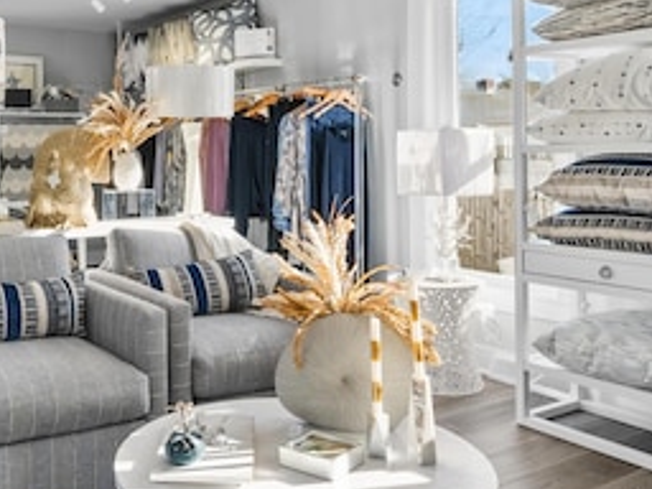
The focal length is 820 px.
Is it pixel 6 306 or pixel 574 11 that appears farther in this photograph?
pixel 574 11

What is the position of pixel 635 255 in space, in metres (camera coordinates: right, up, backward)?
(1.07, -0.03, -3.20)

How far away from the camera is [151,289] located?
3108mm

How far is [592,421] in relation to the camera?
3.71 m

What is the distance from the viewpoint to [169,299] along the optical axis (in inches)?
110

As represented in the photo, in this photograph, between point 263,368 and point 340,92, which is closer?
point 263,368

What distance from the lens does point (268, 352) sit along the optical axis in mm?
3107

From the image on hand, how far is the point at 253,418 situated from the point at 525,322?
5.76ft

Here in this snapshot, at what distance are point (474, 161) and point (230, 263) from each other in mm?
1247

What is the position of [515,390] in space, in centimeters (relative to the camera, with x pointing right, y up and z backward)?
(78, -62, -383)

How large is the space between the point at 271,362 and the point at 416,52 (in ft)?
7.13

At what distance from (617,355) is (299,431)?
5.21 feet

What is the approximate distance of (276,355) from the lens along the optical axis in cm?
311

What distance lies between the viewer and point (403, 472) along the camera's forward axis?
1904 millimetres

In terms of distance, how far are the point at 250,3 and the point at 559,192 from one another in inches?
117

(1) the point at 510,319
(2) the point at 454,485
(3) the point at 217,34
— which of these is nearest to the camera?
(2) the point at 454,485

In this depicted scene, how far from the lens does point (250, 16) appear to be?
18.3 ft

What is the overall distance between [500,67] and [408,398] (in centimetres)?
275

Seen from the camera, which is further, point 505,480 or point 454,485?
point 505,480

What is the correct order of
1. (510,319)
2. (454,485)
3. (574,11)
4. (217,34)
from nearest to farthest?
(454,485)
(574,11)
(510,319)
(217,34)

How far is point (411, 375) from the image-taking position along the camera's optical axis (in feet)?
6.73

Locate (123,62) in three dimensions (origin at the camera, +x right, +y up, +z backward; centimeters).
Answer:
(-175, 157, -681)

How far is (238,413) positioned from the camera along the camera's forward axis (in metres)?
2.22
